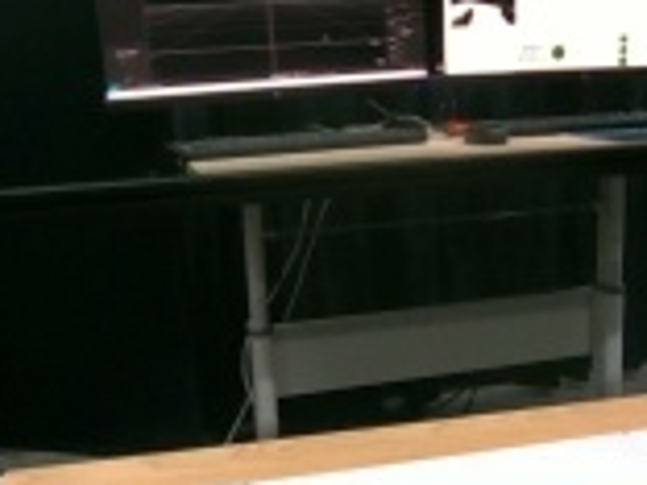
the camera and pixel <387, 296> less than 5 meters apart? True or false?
true
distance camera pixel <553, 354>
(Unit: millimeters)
1999 millimeters
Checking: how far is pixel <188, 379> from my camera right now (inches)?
78.6 inches
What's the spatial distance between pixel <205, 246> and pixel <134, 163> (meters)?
0.257 meters
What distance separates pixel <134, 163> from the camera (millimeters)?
1951 millimeters
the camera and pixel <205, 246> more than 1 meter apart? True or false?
true
